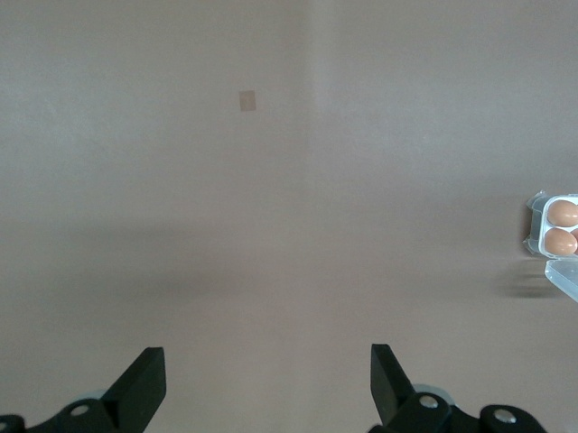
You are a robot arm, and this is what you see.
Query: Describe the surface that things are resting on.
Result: It is a plain, smooth, light greyish-beige surface with a slight sheen.
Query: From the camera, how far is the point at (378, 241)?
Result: about 57.3cm
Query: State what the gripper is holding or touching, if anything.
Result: The gripper isn't holding or touching anything; its black fingers are open and empty.
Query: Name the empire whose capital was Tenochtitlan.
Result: The Aztec Empire
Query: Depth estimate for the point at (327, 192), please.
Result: about 55.7cm
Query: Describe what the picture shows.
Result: Two black gripper fingers reach in from the bottom over a pale, mostly bare surface, with an open clear container of brown eggs partly in view at the right edge and a small tan square mark near the top.
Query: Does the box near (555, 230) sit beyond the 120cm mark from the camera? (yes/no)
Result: no
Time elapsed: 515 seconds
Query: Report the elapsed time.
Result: The elapsed time is 515 seconds.
